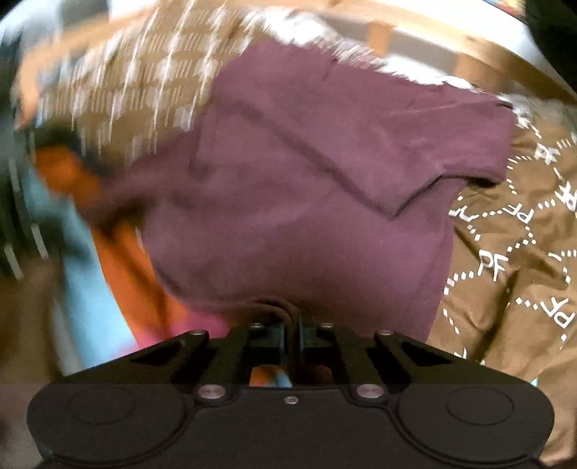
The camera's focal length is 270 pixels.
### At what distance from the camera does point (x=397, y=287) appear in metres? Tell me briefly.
0.204 m from the camera.

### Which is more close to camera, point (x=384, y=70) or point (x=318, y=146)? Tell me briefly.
It's point (x=318, y=146).

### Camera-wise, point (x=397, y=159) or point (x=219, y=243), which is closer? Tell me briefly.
Going with point (x=219, y=243).

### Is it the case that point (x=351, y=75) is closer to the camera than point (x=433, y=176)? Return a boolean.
False

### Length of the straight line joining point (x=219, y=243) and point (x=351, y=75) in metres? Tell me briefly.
I'd say 0.333 m.

